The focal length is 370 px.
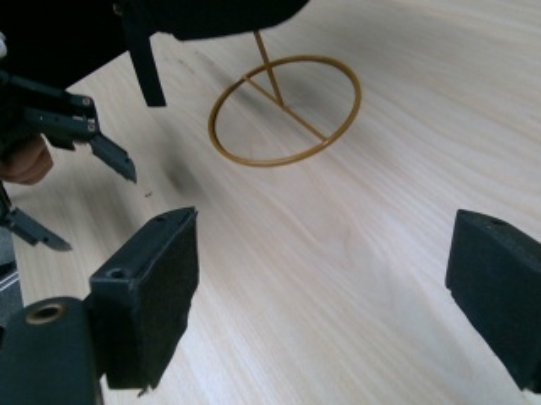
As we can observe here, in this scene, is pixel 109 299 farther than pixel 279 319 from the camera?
No

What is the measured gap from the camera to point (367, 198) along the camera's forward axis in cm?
28.3

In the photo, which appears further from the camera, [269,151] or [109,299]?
[269,151]

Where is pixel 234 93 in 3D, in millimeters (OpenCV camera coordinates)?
(-40, -122, 415)

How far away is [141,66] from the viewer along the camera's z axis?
0.920ft

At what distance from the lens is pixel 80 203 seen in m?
0.389

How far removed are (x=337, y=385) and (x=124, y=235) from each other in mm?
229

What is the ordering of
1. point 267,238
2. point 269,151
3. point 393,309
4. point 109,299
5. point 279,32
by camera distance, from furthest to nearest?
point 279,32 → point 269,151 → point 267,238 → point 393,309 → point 109,299

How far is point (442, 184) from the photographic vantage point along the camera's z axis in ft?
0.881

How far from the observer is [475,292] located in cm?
8.5

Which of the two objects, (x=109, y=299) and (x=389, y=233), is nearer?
(x=109, y=299)

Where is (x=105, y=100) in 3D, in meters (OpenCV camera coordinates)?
(-0.217, -0.135, 0.494)

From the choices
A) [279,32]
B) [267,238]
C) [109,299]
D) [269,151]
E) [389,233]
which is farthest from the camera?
[279,32]

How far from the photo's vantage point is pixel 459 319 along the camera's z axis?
214 millimetres

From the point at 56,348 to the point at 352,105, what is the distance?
33.0cm

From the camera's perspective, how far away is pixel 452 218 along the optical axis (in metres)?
0.252

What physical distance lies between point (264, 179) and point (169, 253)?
251 mm

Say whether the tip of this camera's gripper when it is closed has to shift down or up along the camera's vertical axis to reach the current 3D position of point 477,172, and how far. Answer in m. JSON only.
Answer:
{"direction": "up", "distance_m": 0.028}

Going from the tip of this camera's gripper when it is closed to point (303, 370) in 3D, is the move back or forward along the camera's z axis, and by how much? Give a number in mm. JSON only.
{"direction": "forward", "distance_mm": 115}

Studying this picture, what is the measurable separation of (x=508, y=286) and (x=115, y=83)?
0.540 meters

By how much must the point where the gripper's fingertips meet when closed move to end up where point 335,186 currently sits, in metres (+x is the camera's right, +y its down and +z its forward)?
(0.040, -0.020, 0.187)

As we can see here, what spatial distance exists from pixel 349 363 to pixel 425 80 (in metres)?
0.260

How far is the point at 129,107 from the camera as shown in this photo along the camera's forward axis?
0.467 metres

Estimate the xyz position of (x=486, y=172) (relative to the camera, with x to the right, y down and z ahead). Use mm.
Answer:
(159, -22, 262)

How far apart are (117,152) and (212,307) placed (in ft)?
0.446

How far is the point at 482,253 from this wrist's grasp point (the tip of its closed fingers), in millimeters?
46

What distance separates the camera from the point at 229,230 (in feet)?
1.011
